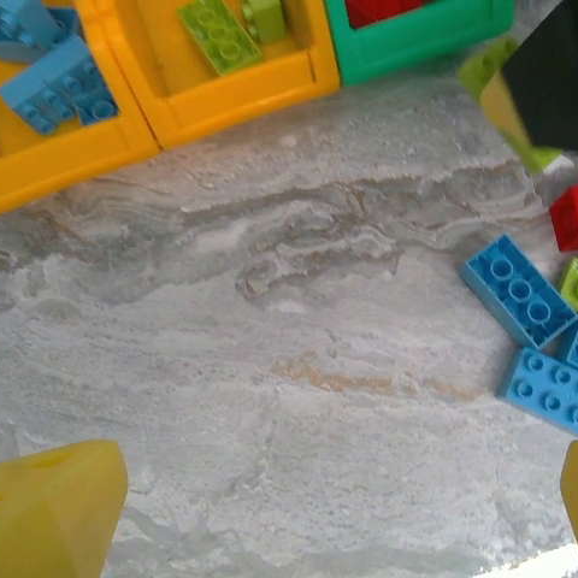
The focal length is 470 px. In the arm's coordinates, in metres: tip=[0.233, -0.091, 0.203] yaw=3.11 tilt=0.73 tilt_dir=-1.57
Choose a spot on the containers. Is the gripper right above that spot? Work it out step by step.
Containers: at (234, 102)
Going straight down, the gripper lands at: (350, 440)
Offset right in the picture ≈ -0.070 m
Offset up in the picture ≈ 0.198 m
Picture right, in the arm's axes = (cos(yaw), sin(yaw)) = (cos(3.11), sin(3.11)) = (-1.000, 0.032)
Picture up, in the arm's axes = (-sin(yaw), cos(yaw)) = (-0.032, -1.000)
Move = offset right × picture right + offset up × picture up = -0.070 × (-1.000, 0.032) + 0.198 × (-0.032, -1.000) = (0.064, -0.200) m
New position = tip + move = (0.233, -0.091) + (0.064, -0.200) = (0.297, -0.291) m
Length of the move = √(0.064² + (-0.200)²) = 0.210 m
Lined up (within 0.02 m)? 0.210 ≥ 0.02, so no
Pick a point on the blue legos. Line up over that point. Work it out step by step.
Blue legos: at (520, 289)
Going straight down, the gripper lands at: (350, 440)
Offset right in the picture ≈ 0.100 m
Offset up in the picture ≈ 0.085 m
Picture right, in the arm's axes = (cos(yaw), sin(yaw)) = (cos(3.11), sin(3.11)) = (-1.000, 0.032)
Picture up, in the arm's axes = (-sin(yaw), cos(yaw)) = (-0.032, -1.000)
Move = offset right × picture right + offset up × picture up = 0.100 × (-1.000, 0.032) + 0.085 × (-0.032, -1.000) = (-0.103, -0.082) m
New position = tip + move = (0.233, -0.091) + (-0.103, -0.082) = (0.130, -0.173) m
Length of the move = √((-0.103)² + (-0.082)²) = 0.132 m
Lined up already (within 0.02 m)? 0.132 ≥ 0.02, so no
